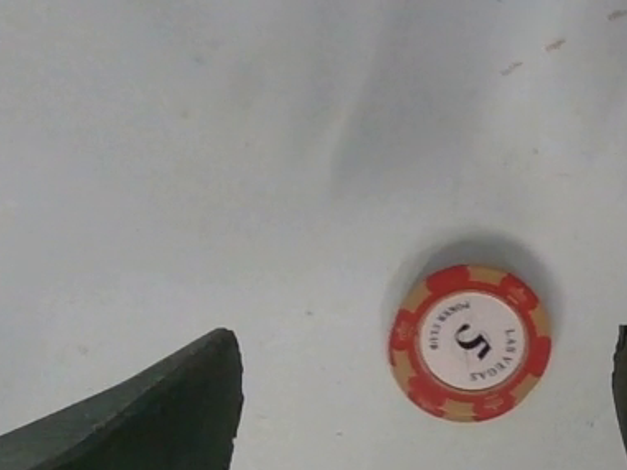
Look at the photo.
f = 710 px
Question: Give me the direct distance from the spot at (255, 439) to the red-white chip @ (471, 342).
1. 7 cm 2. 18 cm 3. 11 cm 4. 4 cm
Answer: 1. 7 cm

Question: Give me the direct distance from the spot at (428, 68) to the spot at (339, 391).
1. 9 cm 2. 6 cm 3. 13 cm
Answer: 1. 9 cm

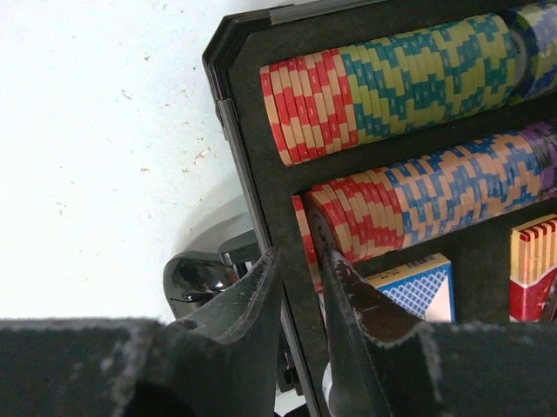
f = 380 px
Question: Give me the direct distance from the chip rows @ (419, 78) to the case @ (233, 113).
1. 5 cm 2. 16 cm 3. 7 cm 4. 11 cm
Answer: 3. 7 cm

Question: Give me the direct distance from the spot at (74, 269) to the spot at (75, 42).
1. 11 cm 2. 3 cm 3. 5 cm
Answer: 1. 11 cm

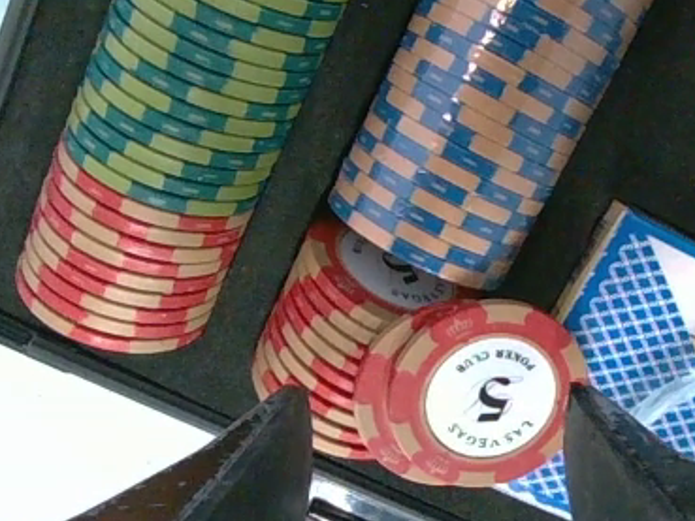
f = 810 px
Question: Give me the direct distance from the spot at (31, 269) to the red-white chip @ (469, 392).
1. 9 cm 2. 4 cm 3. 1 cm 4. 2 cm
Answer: 1. 9 cm

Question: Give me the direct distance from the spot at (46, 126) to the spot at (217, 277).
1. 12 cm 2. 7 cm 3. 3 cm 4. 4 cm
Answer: 4. 4 cm

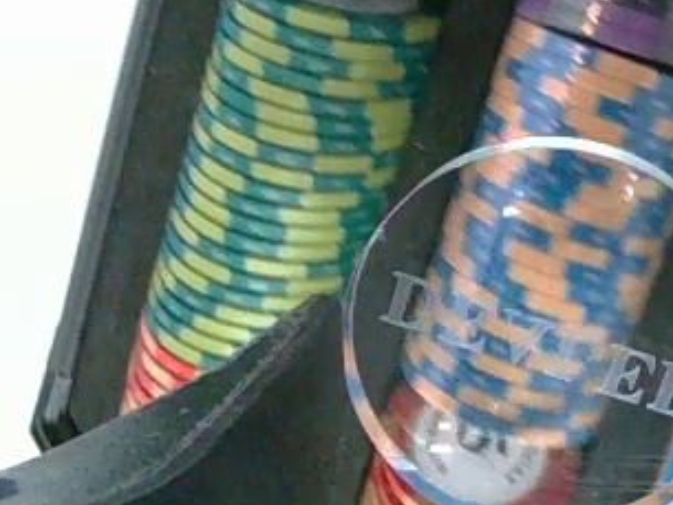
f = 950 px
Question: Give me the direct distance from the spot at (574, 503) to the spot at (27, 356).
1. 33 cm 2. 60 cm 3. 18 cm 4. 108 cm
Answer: 3. 18 cm

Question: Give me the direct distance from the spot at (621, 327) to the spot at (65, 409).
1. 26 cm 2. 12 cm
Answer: 2. 12 cm

